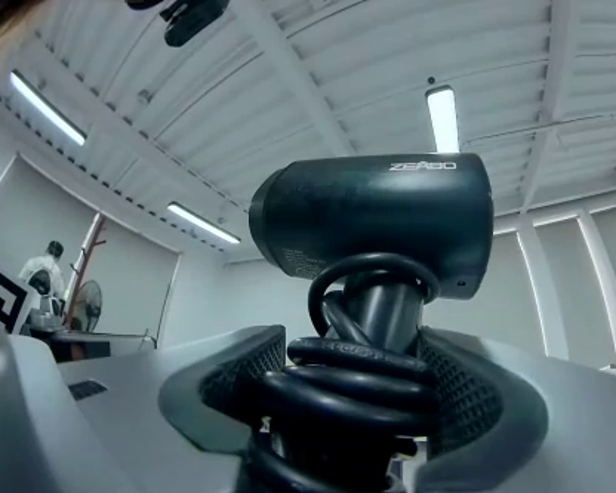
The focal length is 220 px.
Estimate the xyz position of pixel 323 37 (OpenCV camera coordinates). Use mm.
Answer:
(62, -1674, 1356)

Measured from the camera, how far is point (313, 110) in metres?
1.774

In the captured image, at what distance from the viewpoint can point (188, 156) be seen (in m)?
2.855

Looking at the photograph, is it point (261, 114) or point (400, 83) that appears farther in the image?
point (261, 114)

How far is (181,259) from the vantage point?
5325mm

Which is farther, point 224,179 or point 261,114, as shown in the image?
point 224,179

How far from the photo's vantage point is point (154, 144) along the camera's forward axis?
106.17 inches

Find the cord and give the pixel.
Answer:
(353, 404)

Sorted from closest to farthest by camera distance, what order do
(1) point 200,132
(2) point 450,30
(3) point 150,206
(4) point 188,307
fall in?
(2) point 450,30, (1) point 200,132, (3) point 150,206, (4) point 188,307

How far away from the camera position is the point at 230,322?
5388 millimetres

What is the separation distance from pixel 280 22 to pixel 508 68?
211.2 cm

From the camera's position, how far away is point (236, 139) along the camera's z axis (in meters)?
2.526

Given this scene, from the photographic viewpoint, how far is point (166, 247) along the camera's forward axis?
5172mm

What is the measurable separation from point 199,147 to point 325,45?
6.729 ft

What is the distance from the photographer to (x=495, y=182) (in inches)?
100.73

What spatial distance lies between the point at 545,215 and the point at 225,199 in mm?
5605

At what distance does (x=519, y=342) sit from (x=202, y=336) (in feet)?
21.021

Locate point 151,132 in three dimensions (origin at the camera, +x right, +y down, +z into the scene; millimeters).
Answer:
(-2128, -1416, 2504)
